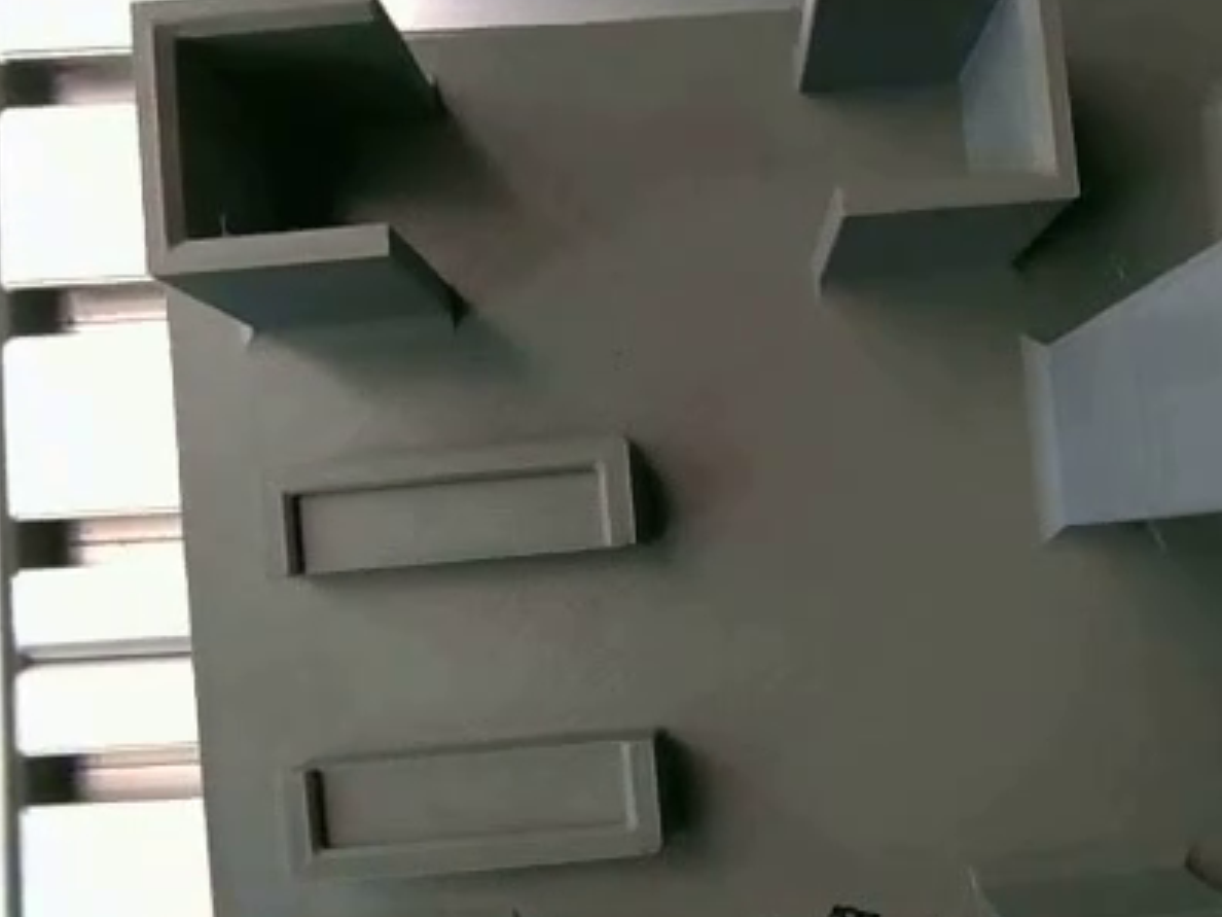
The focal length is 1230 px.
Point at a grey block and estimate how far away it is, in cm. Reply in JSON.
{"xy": [442, 507], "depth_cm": 19.1}
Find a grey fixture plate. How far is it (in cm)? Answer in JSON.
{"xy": [902, 693], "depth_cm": 20.1}
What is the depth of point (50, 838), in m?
0.204
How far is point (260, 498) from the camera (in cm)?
20.0
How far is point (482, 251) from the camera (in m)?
0.202
